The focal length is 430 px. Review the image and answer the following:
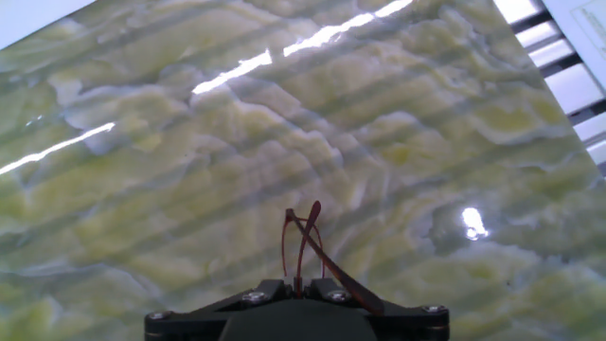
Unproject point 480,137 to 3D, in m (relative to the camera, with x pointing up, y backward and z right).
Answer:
(0.020, -0.302, 0.123)

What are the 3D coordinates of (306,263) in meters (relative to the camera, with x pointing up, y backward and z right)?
(-0.065, -0.285, 0.000)

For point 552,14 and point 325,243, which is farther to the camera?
point 552,14

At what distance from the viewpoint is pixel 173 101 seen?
0.322m

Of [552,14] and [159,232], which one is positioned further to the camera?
[552,14]

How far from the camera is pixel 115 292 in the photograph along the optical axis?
0.939 feet

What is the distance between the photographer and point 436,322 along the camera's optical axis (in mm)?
119

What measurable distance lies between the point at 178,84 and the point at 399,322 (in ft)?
0.860

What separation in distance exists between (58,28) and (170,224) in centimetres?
18.9

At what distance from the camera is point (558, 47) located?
0.319 metres

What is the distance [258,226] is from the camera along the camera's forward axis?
0.293m

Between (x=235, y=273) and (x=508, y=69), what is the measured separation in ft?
0.799

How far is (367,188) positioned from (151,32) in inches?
8.20

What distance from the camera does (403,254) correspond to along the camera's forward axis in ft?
0.930

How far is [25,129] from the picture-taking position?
0.322m

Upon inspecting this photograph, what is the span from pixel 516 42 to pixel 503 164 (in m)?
0.097

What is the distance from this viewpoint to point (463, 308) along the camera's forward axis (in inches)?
10.73

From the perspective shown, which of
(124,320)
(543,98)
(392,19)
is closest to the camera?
(124,320)

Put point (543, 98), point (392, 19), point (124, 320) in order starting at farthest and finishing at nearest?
point (392, 19) → point (543, 98) → point (124, 320)

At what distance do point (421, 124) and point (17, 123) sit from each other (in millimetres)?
301

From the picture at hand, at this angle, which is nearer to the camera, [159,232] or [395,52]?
[159,232]

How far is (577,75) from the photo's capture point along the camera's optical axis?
0.312 m

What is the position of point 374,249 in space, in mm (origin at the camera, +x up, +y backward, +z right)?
(-55, -285, 46)
